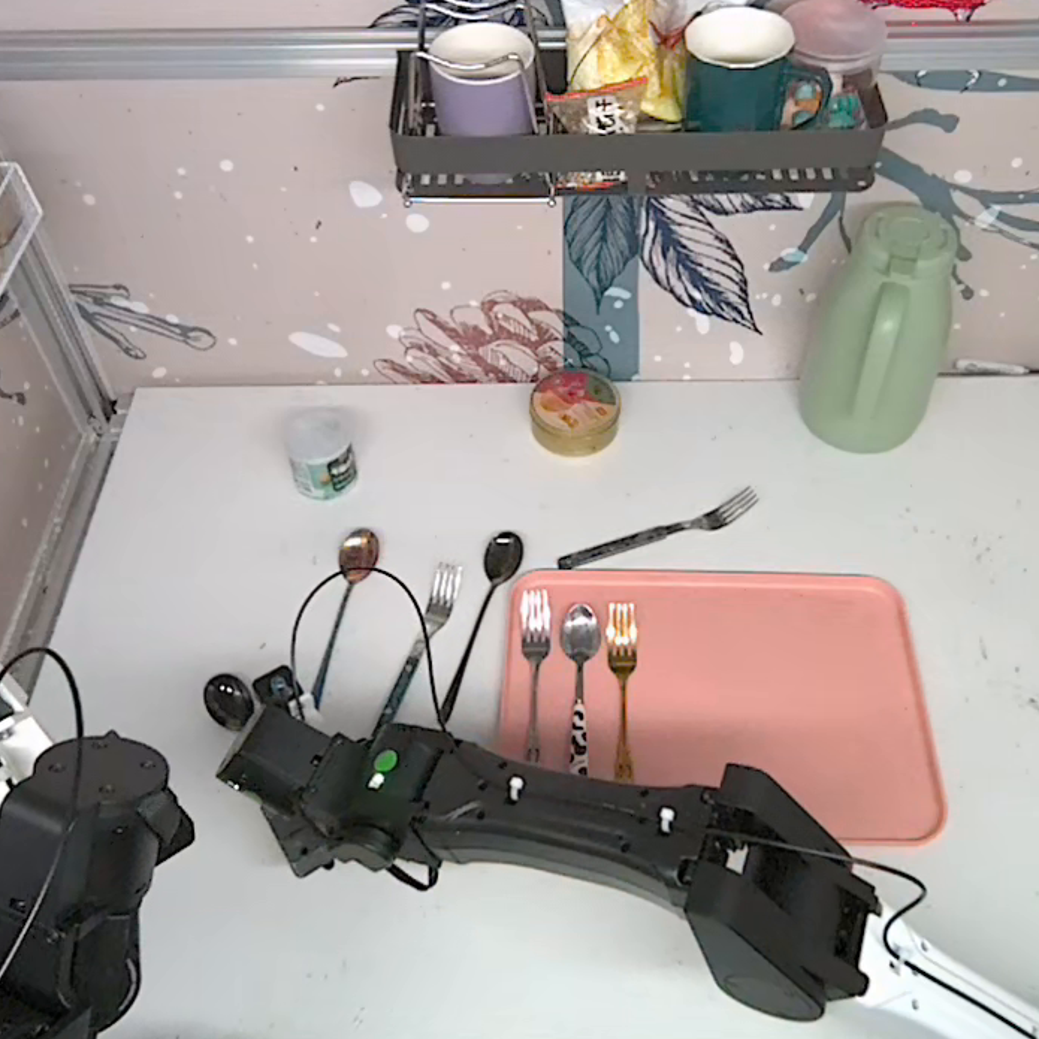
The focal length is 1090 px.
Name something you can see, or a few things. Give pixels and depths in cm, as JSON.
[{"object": "copper spoon blue handle", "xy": [358, 553], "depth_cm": 108.2}, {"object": "green plastic jug", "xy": [870, 364], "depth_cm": 102.8}, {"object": "small white jar", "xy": [320, 443], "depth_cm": 111.1}, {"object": "dark grey fork", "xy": [725, 513], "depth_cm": 112.3}]
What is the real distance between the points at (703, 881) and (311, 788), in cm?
27.5
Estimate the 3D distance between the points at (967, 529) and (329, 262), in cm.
72.7
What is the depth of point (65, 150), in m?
1.035
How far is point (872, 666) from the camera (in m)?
1.013
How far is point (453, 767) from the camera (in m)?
0.674
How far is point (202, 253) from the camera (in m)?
1.144
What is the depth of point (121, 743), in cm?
50.5
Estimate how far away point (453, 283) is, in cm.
118.8
